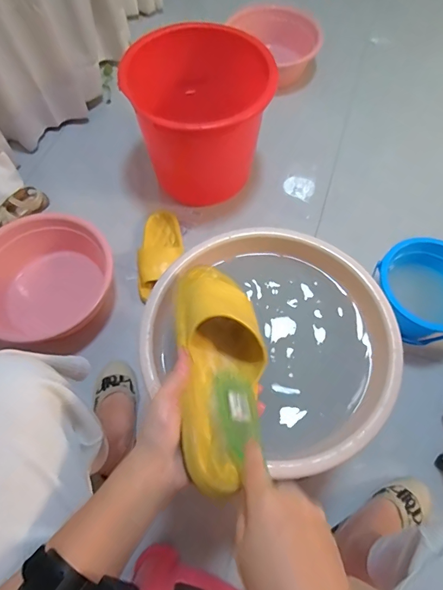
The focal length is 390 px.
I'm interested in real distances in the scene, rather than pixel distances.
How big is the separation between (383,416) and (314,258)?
22.6 cm

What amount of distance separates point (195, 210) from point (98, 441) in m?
0.695

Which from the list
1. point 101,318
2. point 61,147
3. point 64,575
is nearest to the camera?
point 64,575

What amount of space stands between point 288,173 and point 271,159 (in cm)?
5.9

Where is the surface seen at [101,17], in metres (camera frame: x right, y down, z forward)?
(-0.354, -0.820, 1.143)

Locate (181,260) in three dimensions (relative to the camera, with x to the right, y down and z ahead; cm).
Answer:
(-5.6, -4.9, 54.0)

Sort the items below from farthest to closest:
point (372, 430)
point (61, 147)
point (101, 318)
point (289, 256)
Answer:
point (61, 147)
point (101, 318)
point (289, 256)
point (372, 430)

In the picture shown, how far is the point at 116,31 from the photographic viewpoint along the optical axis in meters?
1.212

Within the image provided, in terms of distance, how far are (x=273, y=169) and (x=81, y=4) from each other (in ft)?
2.195

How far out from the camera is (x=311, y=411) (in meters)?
0.524

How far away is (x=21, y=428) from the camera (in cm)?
33.9

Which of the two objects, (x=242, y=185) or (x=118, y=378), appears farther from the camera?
(x=242, y=185)

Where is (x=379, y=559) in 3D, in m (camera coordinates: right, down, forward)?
(0.213, 0.358, 0.523)

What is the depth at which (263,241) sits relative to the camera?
0.562m

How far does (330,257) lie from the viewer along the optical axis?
547mm

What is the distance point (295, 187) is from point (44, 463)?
88.6cm

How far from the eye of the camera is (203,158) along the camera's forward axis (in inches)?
33.41

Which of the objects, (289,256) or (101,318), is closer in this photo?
(289,256)

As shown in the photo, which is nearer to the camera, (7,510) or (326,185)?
(7,510)

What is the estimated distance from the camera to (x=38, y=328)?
97.9 centimetres

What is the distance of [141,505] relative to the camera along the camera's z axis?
1.063ft

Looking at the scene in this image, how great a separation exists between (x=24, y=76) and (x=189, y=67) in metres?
0.454

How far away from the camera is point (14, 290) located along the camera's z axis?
3.003 ft
